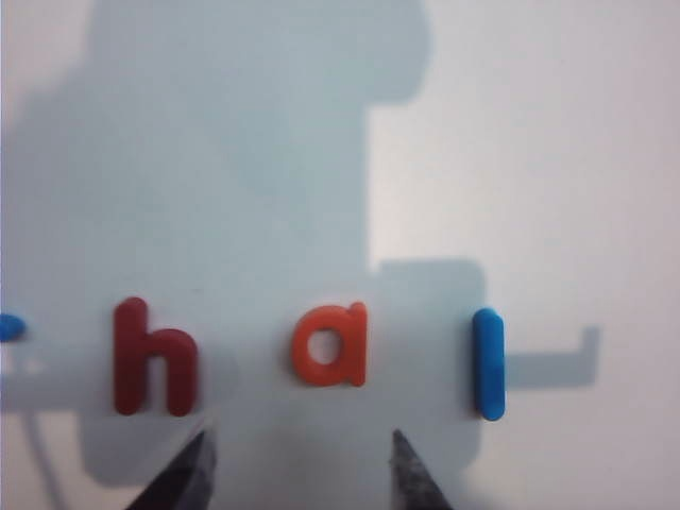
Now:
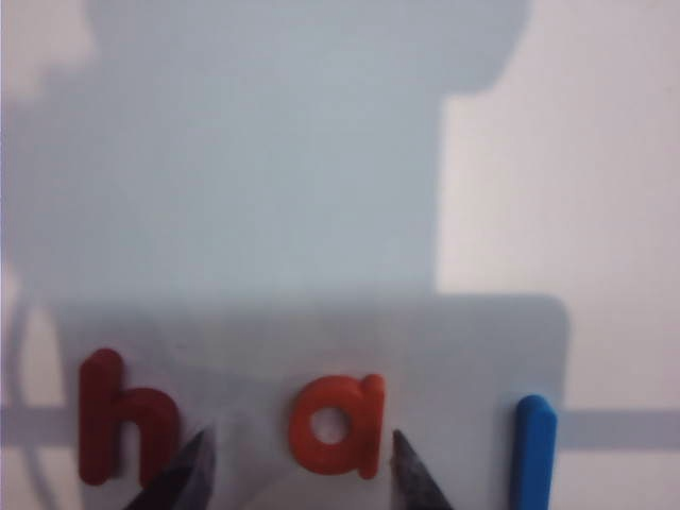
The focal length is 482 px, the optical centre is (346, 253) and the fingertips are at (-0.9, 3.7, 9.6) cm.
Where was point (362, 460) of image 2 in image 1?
[354, 372]
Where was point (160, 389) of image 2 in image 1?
[181, 329]
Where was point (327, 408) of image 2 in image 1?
[322, 330]
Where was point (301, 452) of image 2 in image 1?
[302, 369]
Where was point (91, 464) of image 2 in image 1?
[124, 398]
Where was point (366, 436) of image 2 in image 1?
[355, 351]
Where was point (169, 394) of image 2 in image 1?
[188, 333]
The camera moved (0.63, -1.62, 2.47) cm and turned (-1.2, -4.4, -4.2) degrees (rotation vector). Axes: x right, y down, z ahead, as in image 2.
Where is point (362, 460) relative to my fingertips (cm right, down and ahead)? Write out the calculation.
Same point in image 1: (354, 372)
Lens distortion: small
Corrected for the turn = (354, 372) rotated by (1.2, 4.4, 4.2) degrees = (383, 363)
Shift in y = 363 - 460 = -97 px
Pixels from centre = 363 - 253 = 110 px
Depth = (focal length * move down - pixels from centre * move ahead) / shift = (482 * (-1.62) - 110 * 2.47) / (-97) = (-780.84 - 271.7) / (-97) = -1052.54 / (-97) = 10.9 cm
Right of the camera = (x - centre x) * depth / focal length = (362 - 346) * 10.9 / 482 = 0.4 cm
Down from the camera = (y - centre y) * depth / focal length = (460 - 253) * 10.9 / 482 = 4.7 cm
From the fingertips = (right, down, depth) - fingertips = (0.4, 4.7, 10.9) - (-0.9, 3.7, 9.6) = (1.3, 1.0, 1.3) cm
Between the fingers? maybe
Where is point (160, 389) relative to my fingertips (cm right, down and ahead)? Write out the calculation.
Same point in image 1: (181, 329)
Lens distortion: small
Corrected for the turn = (181, 329) rotated by (1.2, 4.4, 4.2) degrees = (217, 306)
Shift in y = 306 - 389 = -83 px
Pixels from centre = 306 - 253 = 53 px
Depth = (focal length * move down - pixels from centre * move ahead) / shift = (482 * (-1.62) - 53 * 2.47) / (-83) = (-780.84 - 130.91) / (-83) = -911.75 / (-83) = 11.0 cm
Right of the camera = (x - centre x) * depth / focal length = (160 - 346) * 11.0 / 482 = -4.2 cm
Down from the camera = (y - centre y) * depth / focal length = (389 - 253) * 11.0 / 482 = 3.1 cm
From the fingertips = (right, down, depth) - fingertips = (-4.2, 3.1, 11.0) - (-0.9, 3.7, 9.6) = (-3.3, -0.6, 1.4) cm
Between the fingers? maybe
